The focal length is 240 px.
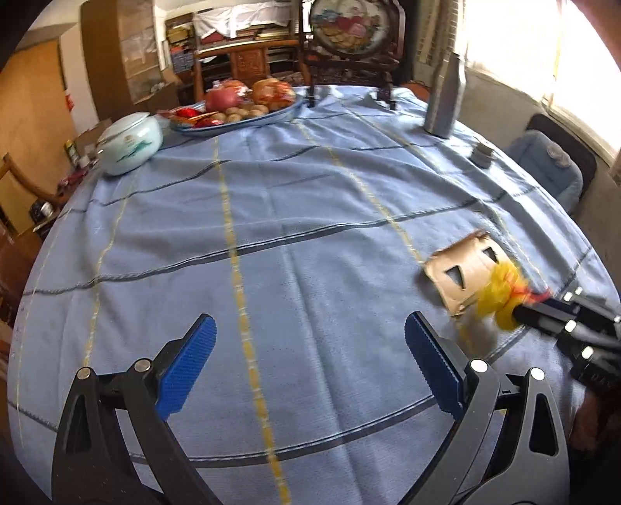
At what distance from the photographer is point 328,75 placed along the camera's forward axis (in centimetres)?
47.2

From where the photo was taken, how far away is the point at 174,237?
209 mm

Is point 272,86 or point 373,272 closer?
point 373,272

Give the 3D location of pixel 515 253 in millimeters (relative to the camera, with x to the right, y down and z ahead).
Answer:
(235, 5, 201)

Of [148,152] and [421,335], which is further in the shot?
[148,152]

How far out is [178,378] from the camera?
2.79 inches

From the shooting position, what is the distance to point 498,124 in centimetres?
82.6

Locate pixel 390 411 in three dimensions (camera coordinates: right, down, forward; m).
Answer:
(0.050, 0.102, 0.120)

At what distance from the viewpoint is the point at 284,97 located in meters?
0.412

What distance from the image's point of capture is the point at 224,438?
10.6cm

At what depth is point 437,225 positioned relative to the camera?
230 mm

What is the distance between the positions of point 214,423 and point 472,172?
1.433ft

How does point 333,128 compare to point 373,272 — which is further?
point 333,128

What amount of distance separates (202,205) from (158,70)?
3.300 metres

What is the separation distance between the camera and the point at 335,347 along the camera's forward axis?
151 mm

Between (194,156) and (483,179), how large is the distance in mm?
453

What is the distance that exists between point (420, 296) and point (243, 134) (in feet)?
1.214

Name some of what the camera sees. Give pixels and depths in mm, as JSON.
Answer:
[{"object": "fruit tray", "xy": [233, 113], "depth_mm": 401}, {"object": "blue tablecloth", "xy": [291, 233], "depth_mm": 217}, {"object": "pale lidded jar", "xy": [130, 142], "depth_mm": 284}, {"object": "metal flask", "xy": [446, 97], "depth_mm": 344}]
